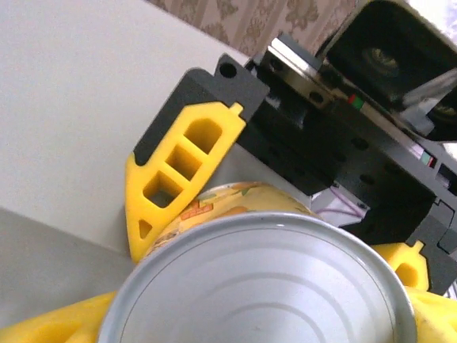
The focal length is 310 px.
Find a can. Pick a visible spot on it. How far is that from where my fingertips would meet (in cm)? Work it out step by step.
Where the fingertips would meet: pixel (262, 303), depth ~ 9.4 cm
Can: pixel (277, 295), depth ~ 6.7 cm
Forward = object depth - fingertip depth = 6.7 - 9.4 = -2.7 cm
Right of the fingertips ~ 0.3 cm
Down from the fingertips ~ -1.2 cm
Straight-line distance = sqrt(forward**2 + right**2 + down**2) = sqrt((-2.7)**2 + 0.3**2 + (-1.2)**2) = 3.0 cm
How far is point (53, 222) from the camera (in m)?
0.119
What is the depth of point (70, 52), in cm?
18.0
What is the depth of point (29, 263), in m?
0.144
